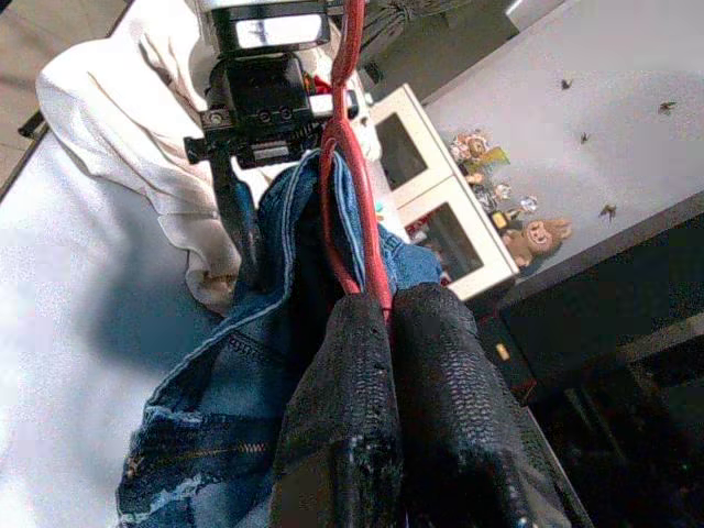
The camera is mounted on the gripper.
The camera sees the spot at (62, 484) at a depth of 7 inches.
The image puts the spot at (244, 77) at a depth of 9 inches.
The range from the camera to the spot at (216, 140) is 9 inches.
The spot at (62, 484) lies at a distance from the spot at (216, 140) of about 7 inches.
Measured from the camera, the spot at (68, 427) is 8 inches away.
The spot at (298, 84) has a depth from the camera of 9 inches.
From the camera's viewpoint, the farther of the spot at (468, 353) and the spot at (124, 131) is the spot at (124, 131).
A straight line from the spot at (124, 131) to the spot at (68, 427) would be 8 inches long.
